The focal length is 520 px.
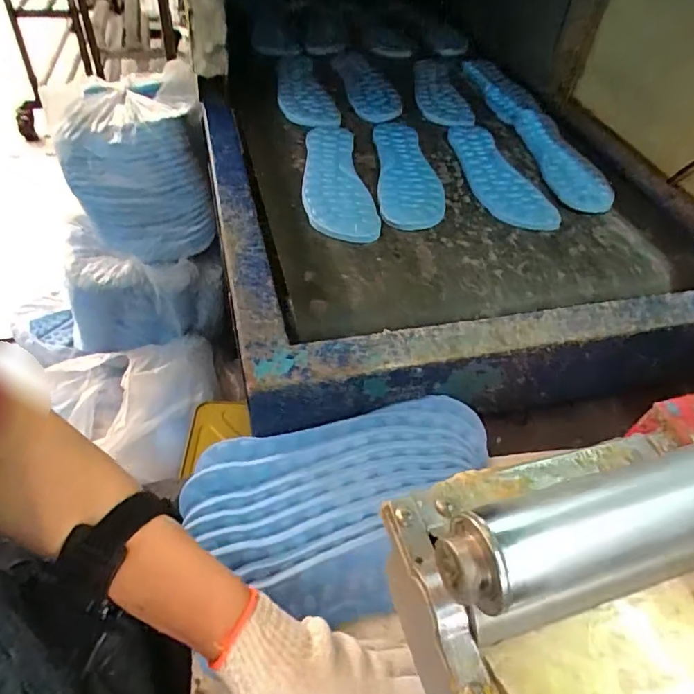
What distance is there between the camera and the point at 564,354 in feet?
1.641

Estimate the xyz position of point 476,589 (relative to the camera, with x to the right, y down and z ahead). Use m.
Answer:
(0.049, 0.091, 0.195)

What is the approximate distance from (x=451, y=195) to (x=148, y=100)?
57.5 cm

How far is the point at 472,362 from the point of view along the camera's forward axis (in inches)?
18.68

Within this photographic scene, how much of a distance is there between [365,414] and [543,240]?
314 mm

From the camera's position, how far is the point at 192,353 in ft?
2.966

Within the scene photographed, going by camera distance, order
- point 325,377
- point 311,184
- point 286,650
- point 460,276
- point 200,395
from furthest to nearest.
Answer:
point 200,395
point 311,184
point 460,276
point 325,377
point 286,650

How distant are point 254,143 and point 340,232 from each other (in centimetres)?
24.8

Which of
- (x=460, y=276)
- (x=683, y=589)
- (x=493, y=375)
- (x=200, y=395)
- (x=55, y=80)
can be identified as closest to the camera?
(x=683, y=589)

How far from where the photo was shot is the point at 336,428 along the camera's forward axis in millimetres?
464

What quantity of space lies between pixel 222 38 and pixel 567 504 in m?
0.707

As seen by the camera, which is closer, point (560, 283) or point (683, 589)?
point (683, 589)

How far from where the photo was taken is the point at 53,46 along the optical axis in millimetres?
1893

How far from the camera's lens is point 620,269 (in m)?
0.596

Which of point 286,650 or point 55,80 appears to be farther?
point 55,80

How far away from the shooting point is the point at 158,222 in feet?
3.041

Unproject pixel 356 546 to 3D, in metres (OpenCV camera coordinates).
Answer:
(0.007, 0.151, 0.394)

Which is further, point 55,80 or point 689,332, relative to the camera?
point 55,80

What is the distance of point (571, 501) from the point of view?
21.4cm

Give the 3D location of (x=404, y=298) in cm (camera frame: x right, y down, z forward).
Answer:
(5.8, -4.9, 52.3)

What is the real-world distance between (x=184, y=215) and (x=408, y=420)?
632 mm

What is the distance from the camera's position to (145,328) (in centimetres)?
99.8

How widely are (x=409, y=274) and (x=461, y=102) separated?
1.417 ft
